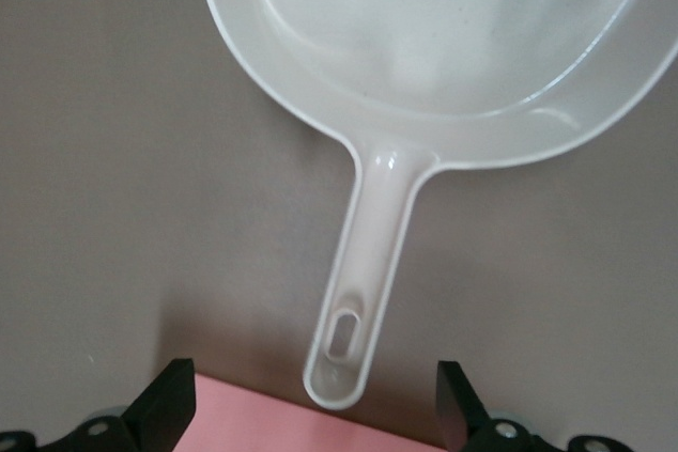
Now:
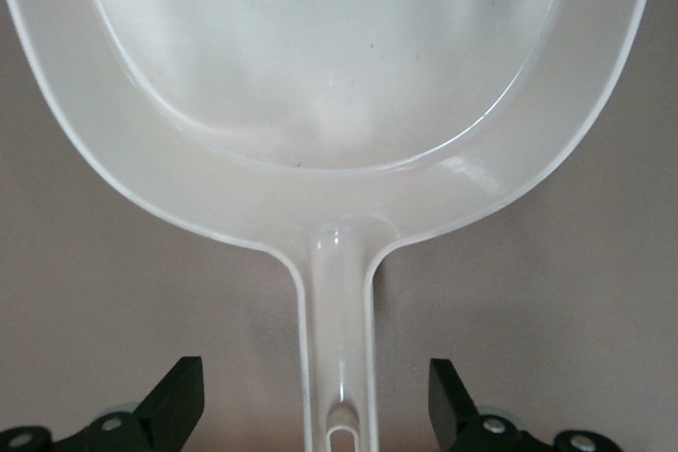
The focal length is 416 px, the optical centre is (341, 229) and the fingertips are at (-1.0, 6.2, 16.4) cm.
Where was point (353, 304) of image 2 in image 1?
[391, 212]
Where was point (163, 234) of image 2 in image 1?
[224, 121]
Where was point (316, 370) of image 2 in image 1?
[344, 258]
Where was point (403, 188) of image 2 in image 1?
[449, 135]
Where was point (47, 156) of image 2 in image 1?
[142, 17]
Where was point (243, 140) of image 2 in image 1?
[325, 57]
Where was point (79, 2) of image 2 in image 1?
out of view
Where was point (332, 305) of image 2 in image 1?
[374, 206]
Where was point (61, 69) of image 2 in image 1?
out of view
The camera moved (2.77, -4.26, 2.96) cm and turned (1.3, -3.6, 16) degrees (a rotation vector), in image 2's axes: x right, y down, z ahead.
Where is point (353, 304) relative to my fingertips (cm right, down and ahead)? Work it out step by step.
Match in image 1: (391, 212)
Lens distortion: small
With the camera's turn undone = (391, 212) rotated by (-1.3, 3.6, -16) degrees = (412, 204)
Disparity in y = 204 - 304 = -100 px
Pixels from centre = 204 - 229 = -25 px
Depth = (focal length * move down - pixels from centre * move ahead) / disparity = (416 * (-4.26) - (-25) * 2.96) / (-100) = (-1772.16 - (-74)) / (-100) = -1698.16 / (-100) = 17.0 cm
Right of the camera = (x - centre x) * depth / focal length = (353 - 341) * 17.0 / 416 = 0.5 cm
Down from the camera = (y - centre y) * depth / focal length = (304 - 229) * 17.0 / 416 = 3.1 cm
Offset = (right, down, depth) - fingertips = (0.5, 3.1, 17.0) - (-1.0, 6.2, 16.4) = (1.5, -3.1, 0.6) cm
If I closed now, would that point be between the fingertips? no
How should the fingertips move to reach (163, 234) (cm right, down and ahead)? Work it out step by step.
Match in image 1: (224, 121)
Lens distortion: small
With the camera's turn undone = (224, 121) rotated by (-1.3, 3.6, -16) degrees = (229, 165)
Disparity in y = 165 - 234 = -69 px
Pixels from centre = 165 - 229 = -64 px
Depth = (focal length * move down - pixels from centre * move ahead) / disparity = (416 * (-4.26) - (-64) * 2.96) / (-69) = (-1772.16 - (-189.44)) / (-69) = -1582.72 / (-69) = 22.9 cm
Right of the camera = (x - centre x) * depth / focal length = (163 - 341) * 22.9 / 416 = -9.8 cm
Down from the camera = (y - centre y) * depth / focal length = (234 - 229) * 22.9 / 416 = 0.3 cm
Offset = (right, down, depth) - fingertips = (-9.8, 0.3, 22.9) - (-1.0, 6.2, 16.4) = (-8.8, -5.9, 6.5) cm
If I closed now, would that point be between the fingertips? no
